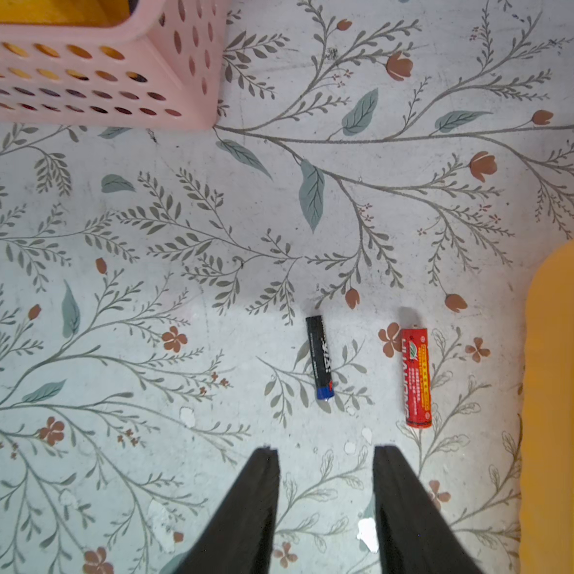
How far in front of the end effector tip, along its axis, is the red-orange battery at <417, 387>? ~6.5 cm
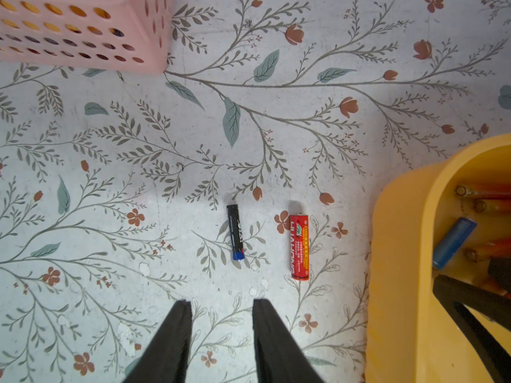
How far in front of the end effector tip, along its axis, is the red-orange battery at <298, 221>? ~7.9 cm
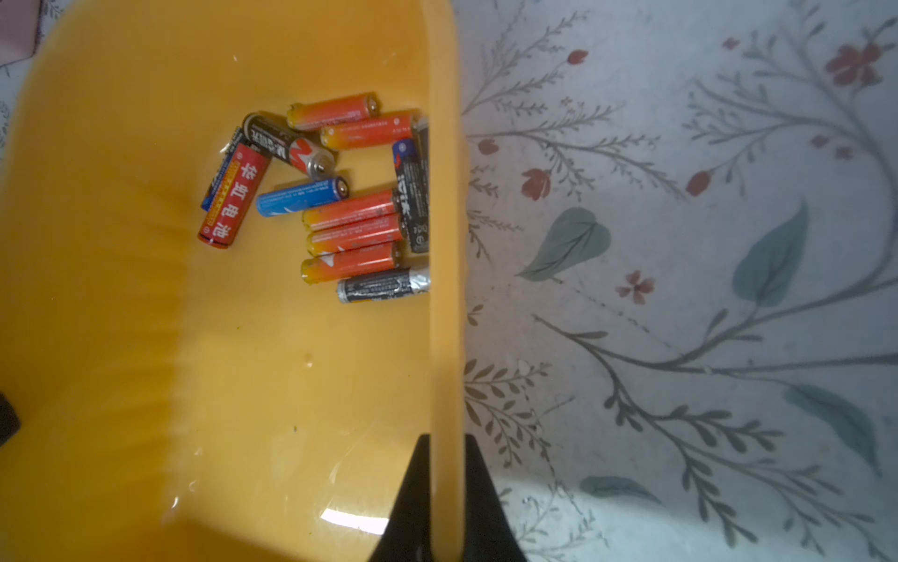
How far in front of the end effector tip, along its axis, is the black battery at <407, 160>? ~7.2 cm
